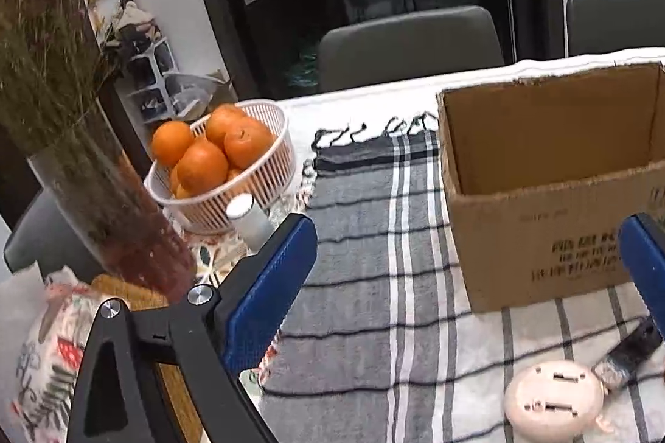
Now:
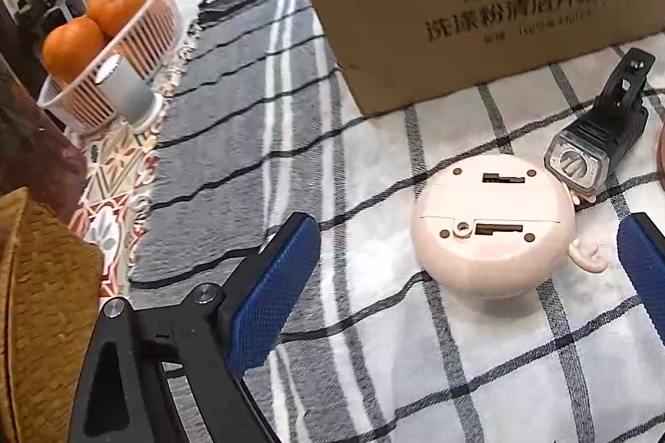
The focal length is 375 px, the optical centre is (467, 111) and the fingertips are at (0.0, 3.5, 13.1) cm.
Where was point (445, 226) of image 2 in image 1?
[528, 403]
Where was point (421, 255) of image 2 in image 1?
[509, 415]
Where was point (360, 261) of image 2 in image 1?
[462, 409]
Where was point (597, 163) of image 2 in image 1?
[622, 375]
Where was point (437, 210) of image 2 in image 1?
[524, 393]
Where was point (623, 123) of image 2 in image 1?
[645, 350]
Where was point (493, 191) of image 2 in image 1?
[559, 386]
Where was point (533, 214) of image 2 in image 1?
[579, 401]
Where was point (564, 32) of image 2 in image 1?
[622, 271]
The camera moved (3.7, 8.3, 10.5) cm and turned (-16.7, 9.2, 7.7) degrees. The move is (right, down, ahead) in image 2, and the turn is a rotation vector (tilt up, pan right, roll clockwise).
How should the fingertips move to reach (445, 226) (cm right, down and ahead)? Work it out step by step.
In image 1: (528, 403)
Lens distortion: too large to triangulate
Estimated depth ≈ 14.5 cm
Right of the camera ≈ -0.9 cm
Down from the camera ≈ 4.6 cm
From the fingertips = (right, down, depth) - fingertips = (-0.9, 4.6, 14.5) - (0.0, 3.5, 13.1) = (-0.9, 1.1, 1.4) cm
Would the fingertips close on that exact spot? maybe
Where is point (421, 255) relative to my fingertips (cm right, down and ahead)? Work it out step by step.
In image 1: (509, 415)
Lens distortion: too large to triangulate
Estimated depth ≈ 14.4 cm
Right of the camera ≈ -1.9 cm
Down from the camera ≈ 5.9 cm
From the fingertips = (right, down, depth) - fingertips = (-1.9, 5.9, 14.4) - (0.0, 3.5, 13.1) = (-1.9, 2.4, 1.3) cm
Would the fingertips close on that exact spot? no
